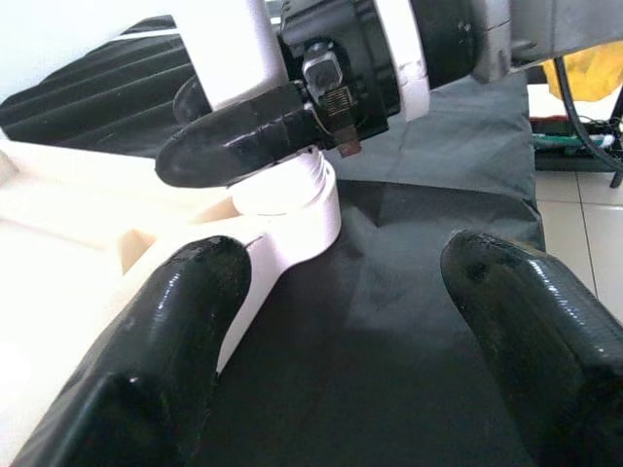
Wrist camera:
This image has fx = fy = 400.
The distance from the camera to the spot at pixel (409,27) is 5 inches.
Between the spot at pixel (180,316) and the spot at pixel (534,31), the one lying at greater depth is the spot at pixel (534,31).
Measured from the camera, the spot at pixel (465,70) is 5 inches away.
